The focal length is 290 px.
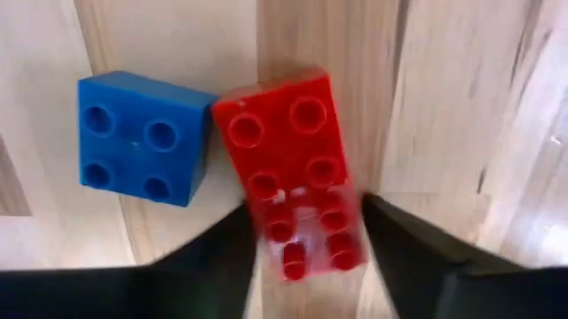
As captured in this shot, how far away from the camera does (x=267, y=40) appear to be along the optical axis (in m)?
0.087

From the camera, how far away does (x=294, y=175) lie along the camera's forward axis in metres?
0.081

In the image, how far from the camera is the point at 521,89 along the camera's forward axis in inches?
3.67

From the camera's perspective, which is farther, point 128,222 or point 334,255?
point 128,222

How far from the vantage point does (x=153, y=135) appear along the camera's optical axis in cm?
7.7

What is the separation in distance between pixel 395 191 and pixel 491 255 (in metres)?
0.046

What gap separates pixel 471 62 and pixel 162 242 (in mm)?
130

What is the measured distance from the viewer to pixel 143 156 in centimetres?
8.1

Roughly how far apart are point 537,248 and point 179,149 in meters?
0.147

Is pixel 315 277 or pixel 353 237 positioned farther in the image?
pixel 315 277

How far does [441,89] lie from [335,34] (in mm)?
39

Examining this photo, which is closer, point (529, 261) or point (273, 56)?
point (273, 56)

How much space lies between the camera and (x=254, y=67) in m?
0.090

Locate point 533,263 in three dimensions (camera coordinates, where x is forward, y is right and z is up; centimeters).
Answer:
(12.5, 10.6, -4.5)

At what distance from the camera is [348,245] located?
92 mm

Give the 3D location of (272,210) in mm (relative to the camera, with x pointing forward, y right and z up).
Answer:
(85, -5, -15)

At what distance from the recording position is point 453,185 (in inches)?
4.25

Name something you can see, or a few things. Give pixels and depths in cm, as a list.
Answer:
- blue block (142, 137): 7.8 cm
- red block (293, 173): 8.1 cm
